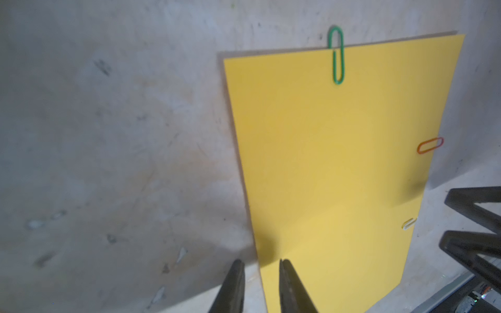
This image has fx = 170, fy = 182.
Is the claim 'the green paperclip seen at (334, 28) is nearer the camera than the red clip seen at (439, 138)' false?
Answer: No.
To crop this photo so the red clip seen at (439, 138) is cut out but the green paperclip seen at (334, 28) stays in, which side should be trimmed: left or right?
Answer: Right.
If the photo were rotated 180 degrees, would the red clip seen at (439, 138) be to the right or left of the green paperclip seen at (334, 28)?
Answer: Left.
